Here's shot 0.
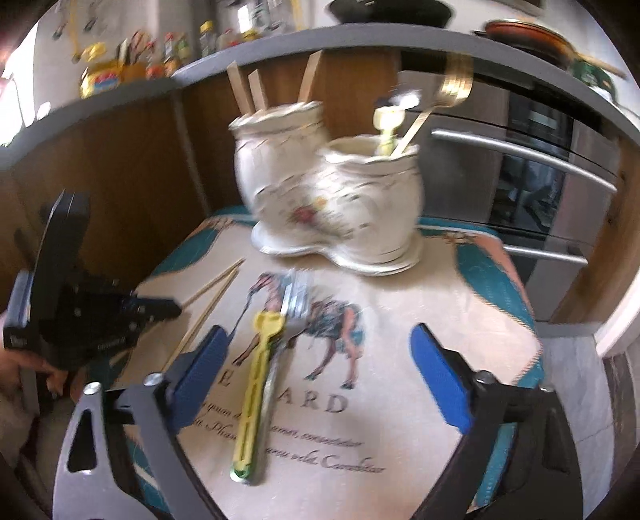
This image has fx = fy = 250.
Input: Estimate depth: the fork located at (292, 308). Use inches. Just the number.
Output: 8.5
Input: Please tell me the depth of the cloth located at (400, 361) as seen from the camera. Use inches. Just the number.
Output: 6.4
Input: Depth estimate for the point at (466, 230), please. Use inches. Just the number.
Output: 10.7
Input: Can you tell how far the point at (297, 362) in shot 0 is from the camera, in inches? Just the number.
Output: 6.8
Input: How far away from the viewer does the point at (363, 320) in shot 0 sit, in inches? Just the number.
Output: 7.7
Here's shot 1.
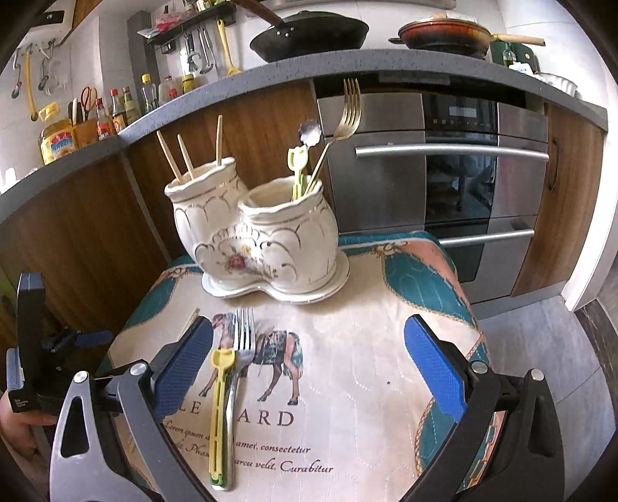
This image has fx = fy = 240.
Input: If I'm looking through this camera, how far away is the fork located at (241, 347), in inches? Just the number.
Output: 8.6
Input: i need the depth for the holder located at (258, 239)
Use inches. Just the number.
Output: 8.0
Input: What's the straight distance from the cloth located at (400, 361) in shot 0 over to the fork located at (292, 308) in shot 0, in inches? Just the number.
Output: 4.0
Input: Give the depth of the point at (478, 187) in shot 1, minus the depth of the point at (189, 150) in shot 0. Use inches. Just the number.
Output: -2.8
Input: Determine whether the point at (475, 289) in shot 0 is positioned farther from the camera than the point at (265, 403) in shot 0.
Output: yes
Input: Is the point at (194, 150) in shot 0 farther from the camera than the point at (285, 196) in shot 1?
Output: yes
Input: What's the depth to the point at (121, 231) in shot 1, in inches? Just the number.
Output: 17.1
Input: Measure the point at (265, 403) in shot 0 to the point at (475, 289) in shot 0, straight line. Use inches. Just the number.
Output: 8.2
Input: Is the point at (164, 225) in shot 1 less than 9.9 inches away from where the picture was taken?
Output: no
